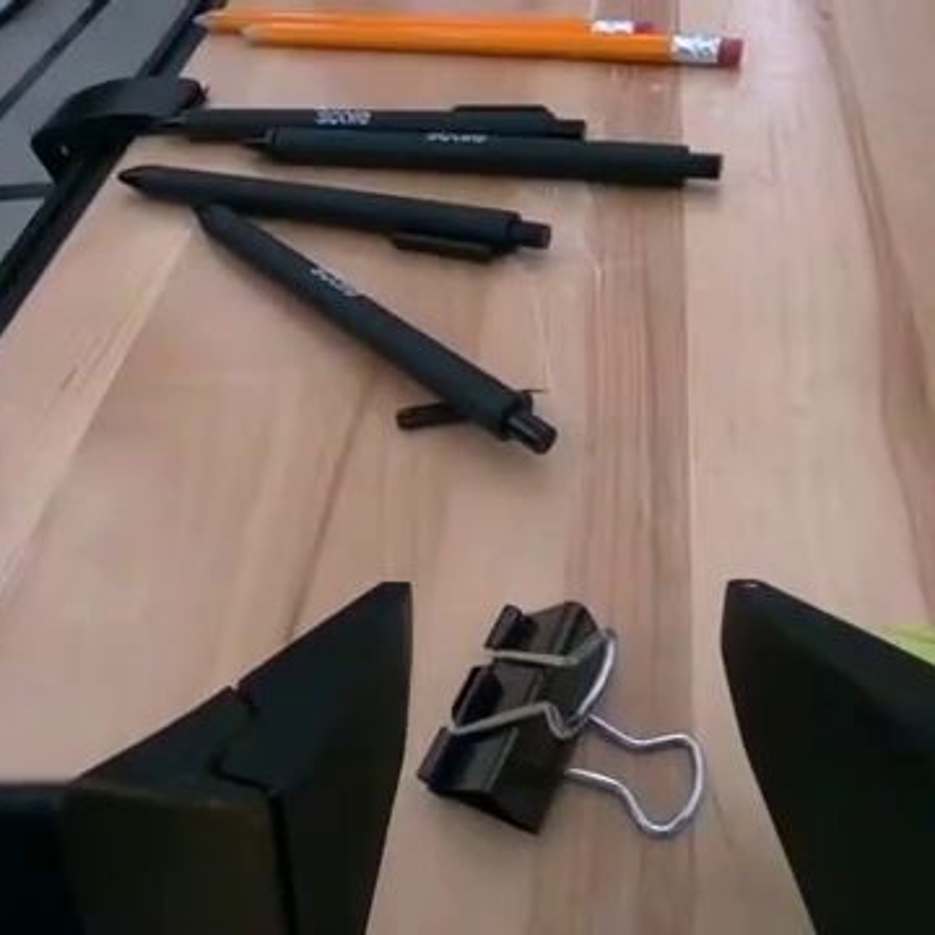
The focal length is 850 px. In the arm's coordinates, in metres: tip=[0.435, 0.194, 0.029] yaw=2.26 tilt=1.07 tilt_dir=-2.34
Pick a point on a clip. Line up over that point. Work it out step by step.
Clip: at (533, 723)
Spot straight below the gripper: (586, 700)
Gap right in the image: about -0.007 m
Gap up in the image: about -0.004 m
Image right, in the arm's axes = (cos(yaw), sin(yaw)) = (cos(2.26), sin(2.26)) = (-0.636, 0.772)
Image up, in the arm's axes = (-sin(yaw), cos(yaw)) = (-0.772, -0.636)
Move = gap right * image right + gap up * image up = -0.007 * (-0.636, 0.772) + (-0.004) * (-0.772, -0.636) = (0.008, -0.003) m
Target = tip + move = (0.435, 0.194) + (0.008, -0.003) = (0.443, 0.191) m
Length of the move = sqrt(0.008^2 + (-0.003)^2) = 0.009 m
Lined up before moving (within 0.02 m)? 0.009 < 0.02, so yes
